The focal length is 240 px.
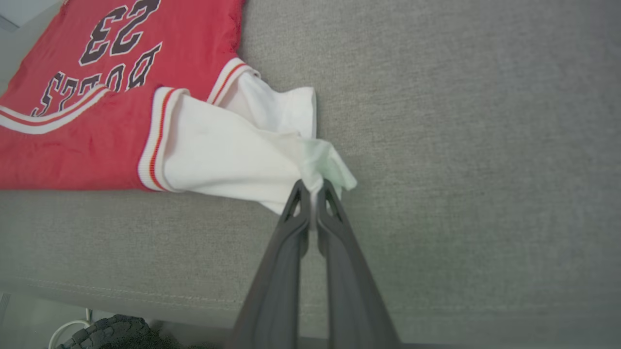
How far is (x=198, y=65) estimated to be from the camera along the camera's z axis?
0.179 metres

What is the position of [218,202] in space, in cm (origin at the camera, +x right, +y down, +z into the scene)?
(-5.9, 2.0, 15.4)

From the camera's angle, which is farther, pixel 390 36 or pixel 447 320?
pixel 390 36

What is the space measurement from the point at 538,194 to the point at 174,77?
0.243 meters

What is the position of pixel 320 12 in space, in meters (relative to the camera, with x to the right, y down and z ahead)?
(0.008, -0.111, 0.162)

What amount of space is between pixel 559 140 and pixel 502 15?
78 millimetres

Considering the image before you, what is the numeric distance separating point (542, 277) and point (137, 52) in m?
0.319

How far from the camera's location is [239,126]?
135 mm

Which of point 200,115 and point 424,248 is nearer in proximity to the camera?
point 424,248

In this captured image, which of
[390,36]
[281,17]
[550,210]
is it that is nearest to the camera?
[550,210]

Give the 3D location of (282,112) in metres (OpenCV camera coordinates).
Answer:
(-0.017, -0.037, 0.148)

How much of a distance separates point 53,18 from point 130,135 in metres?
0.342

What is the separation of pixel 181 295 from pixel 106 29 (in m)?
0.272

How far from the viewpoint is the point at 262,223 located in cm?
14.2

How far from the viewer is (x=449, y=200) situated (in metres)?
0.119

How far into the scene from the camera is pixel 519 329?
9.9 cm

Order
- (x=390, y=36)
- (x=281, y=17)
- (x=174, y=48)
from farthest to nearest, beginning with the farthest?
(x=174, y=48)
(x=281, y=17)
(x=390, y=36)

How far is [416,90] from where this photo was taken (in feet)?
0.436

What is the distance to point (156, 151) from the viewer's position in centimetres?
13.6

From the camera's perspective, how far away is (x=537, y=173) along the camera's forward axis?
0.110 metres

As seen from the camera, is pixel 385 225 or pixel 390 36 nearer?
pixel 385 225

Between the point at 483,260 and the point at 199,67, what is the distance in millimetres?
217

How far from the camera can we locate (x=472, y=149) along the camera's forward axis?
119 mm
